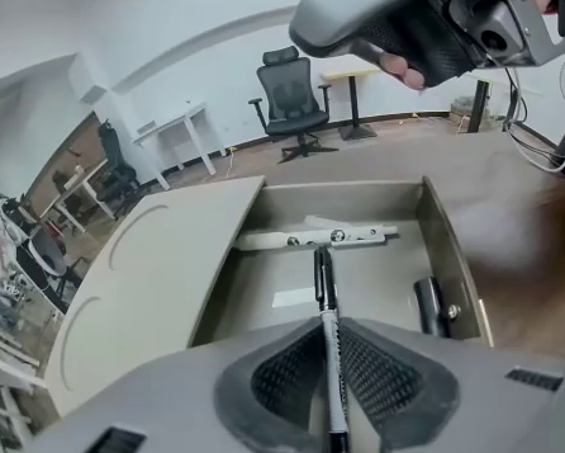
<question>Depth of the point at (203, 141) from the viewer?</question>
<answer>~2.40 m</answer>
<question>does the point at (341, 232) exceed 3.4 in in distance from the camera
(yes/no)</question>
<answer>Yes</answer>
